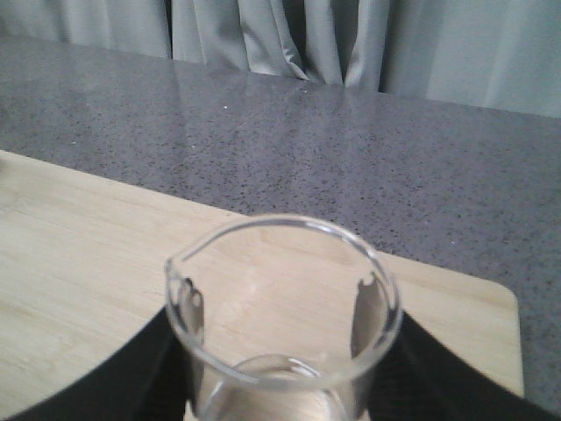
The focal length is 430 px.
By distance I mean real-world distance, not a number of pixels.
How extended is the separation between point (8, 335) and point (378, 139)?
0.30m

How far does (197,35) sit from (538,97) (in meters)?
0.40

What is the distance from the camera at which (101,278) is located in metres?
0.18

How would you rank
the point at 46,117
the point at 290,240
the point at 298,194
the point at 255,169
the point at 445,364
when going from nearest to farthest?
the point at 445,364, the point at 290,240, the point at 298,194, the point at 255,169, the point at 46,117

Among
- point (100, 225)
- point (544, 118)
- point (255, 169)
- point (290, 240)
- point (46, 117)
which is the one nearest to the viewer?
point (290, 240)

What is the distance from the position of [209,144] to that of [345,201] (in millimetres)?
132

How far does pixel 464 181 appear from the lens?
1.000 feet

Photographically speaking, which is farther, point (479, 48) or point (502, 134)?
point (479, 48)

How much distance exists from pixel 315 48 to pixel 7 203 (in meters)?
0.37

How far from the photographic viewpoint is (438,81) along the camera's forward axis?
0.49 meters

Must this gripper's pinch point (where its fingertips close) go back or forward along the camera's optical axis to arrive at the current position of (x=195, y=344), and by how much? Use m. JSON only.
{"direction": "back", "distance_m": 0.031}

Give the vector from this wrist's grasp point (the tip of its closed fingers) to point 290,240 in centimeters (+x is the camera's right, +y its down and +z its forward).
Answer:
(0.1, -2.2, -1.0)

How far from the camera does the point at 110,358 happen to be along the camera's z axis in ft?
0.26

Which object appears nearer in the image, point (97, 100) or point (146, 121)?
point (146, 121)

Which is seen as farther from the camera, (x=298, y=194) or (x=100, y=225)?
(x=298, y=194)

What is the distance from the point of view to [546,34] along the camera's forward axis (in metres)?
0.41

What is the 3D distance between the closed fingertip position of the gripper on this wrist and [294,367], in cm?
1.8

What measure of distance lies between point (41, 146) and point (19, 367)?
238mm

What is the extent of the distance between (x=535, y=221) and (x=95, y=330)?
247 millimetres

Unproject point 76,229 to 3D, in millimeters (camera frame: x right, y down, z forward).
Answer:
(-100, 14, 208)

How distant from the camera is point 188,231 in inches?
8.25

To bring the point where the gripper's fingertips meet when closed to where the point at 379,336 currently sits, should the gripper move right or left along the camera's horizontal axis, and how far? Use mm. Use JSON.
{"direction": "right", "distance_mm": 20}

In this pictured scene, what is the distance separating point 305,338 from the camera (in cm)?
12.1

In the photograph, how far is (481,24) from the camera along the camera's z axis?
17.31 inches

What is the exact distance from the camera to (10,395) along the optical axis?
0.429 feet

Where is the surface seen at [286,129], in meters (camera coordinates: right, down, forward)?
(0.002, -0.064, 0.383)

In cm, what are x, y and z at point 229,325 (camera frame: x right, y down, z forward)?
(-1.5, 3.5, 12.1)
